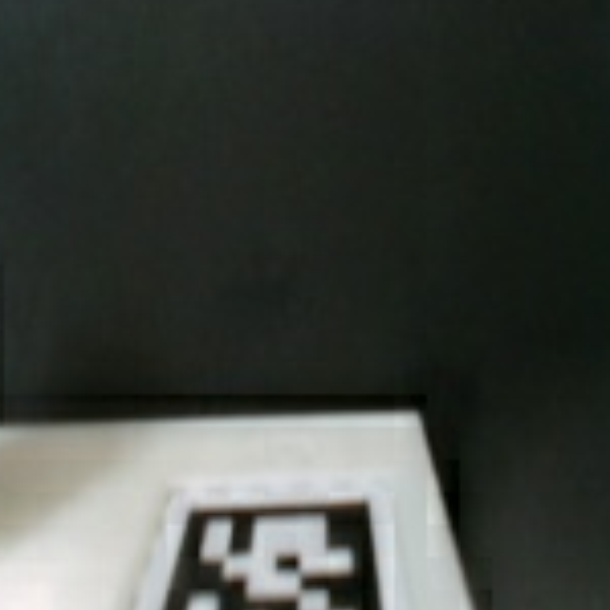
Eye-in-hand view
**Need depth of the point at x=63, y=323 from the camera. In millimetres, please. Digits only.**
91

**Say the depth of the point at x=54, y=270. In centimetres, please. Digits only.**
9.1

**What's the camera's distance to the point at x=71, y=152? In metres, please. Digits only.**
0.089

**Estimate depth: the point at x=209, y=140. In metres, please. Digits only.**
0.088

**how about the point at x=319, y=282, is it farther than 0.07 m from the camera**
Yes.

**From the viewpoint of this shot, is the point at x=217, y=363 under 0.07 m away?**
No.

